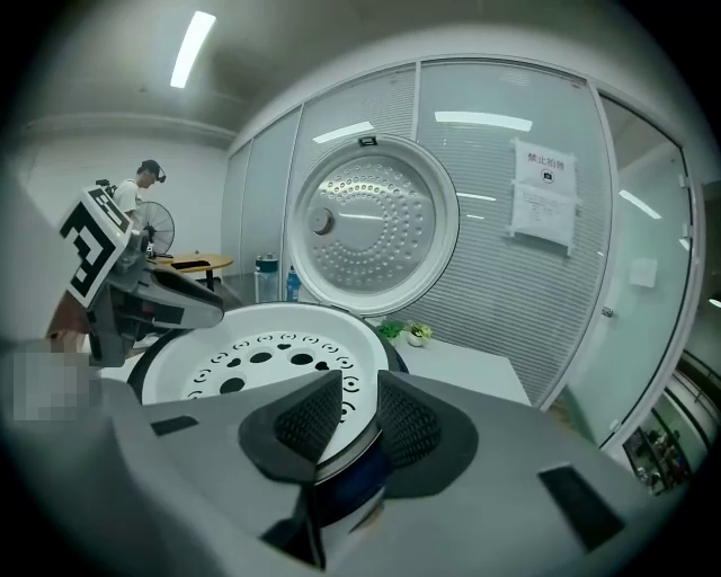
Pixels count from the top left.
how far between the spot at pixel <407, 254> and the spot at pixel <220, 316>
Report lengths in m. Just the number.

0.237

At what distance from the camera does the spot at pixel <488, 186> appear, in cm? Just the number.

60.8

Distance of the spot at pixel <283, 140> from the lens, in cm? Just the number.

129.3

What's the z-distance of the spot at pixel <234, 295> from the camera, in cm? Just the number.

239.4

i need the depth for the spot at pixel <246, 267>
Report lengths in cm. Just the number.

198.5

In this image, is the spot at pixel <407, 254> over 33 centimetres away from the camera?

Nope.

